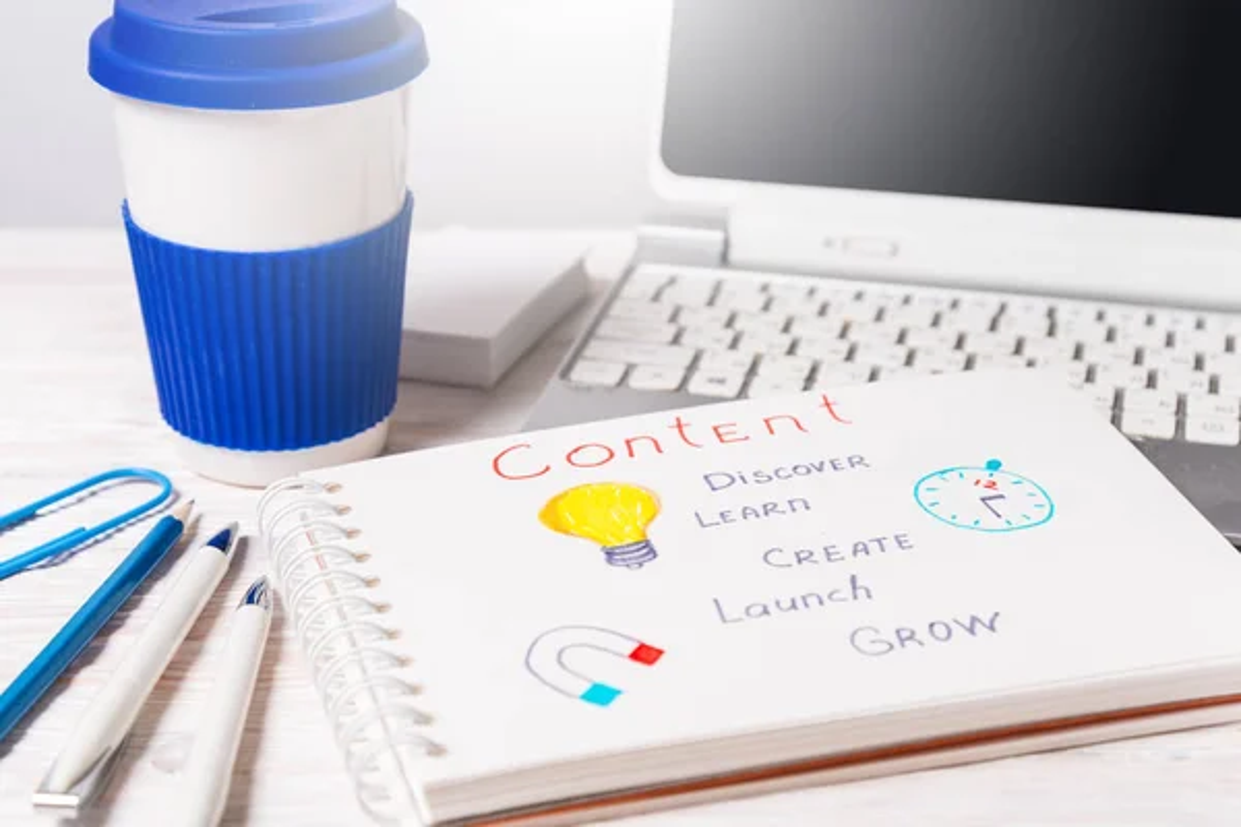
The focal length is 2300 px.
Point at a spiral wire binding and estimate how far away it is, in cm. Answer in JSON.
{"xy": [346, 639], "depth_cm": 54.9}
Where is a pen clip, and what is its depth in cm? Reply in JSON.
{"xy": [81, 784], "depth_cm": 52.8}
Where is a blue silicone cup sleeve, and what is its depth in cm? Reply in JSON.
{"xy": [274, 335], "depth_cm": 63.5}
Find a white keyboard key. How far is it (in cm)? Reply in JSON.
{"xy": [640, 352], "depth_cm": 71.8}
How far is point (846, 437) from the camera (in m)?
0.63
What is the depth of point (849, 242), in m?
0.77
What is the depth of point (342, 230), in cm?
62.9
